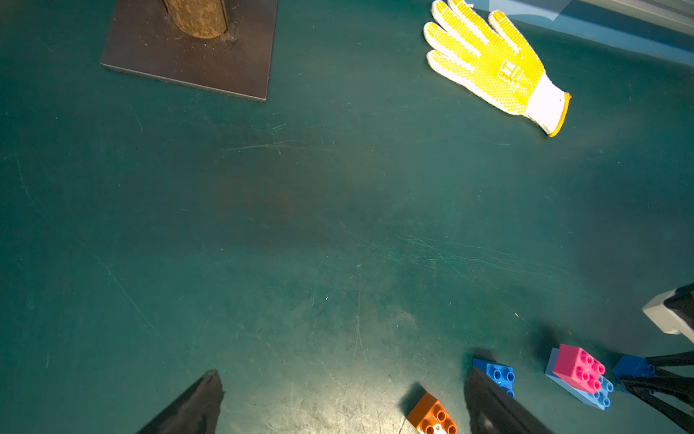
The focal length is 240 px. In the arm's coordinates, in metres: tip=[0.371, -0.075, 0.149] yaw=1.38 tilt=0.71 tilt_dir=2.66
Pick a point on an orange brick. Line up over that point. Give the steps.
Orange brick: pixel (432, 415)
Going straight down, the gripper lands at: (308, 317)
Gap right in the image: about 0.110 m
Gap up in the image: about -0.081 m
Image right, in the arm's axes = (cos(yaw), sin(yaw)) = (cos(1.38), sin(1.38)) = (0.190, 0.982)
Image up, in the arm's axes = (-sin(yaw), cos(yaw)) = (-0.982, 0.190)
Move = gap right * image right + gap up * image up = 0.110 * (0.190, 0.982) + (-0.081) * (-0.982, 0.190) = (0.100, 0.093) m
Target = tip + move = (0.371, -0.075) + (0.100, 0.093) = (0.471, 0.018) m
Distance to move = sqrt(0.100^2 + 0.093^2) = 0.137 m
Lined up to begin with (within 0.02 m)? 0.137 >= 0.02, so no
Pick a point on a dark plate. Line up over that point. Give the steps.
Dark plate: pixel (187, 57)
Going straight down, the gripper lands at: (308, 317)
Gap right in the image: about -0.125 m
Gap up in the image: about 0.238 m
Image right, in the arm's axes = (cos(yaw), sin(yaw)) = (cos(1.38), sin(1.38)) = (0.190, 0.982)
Image up, in the arm's axes = (-sin(yaw), cos(yaw)) = (-0.982, 0.190)
Move = gap right * image right + gap up * image up = -0.125 * (0.190, 0.982) + 0.238 * (-0.982, 0.190) = (-0.257, -0.078) m
Target = tip + move = (0.371, -0.075) + (-0.257, -0.078) = (0.114, -0.153) m
Distance to move = sqrt((-0.257)^2 + (-0.078)^2) = 0.269 m
Lined up to begin with (within 0.02 m)? 0.269 >= 0.02, so no
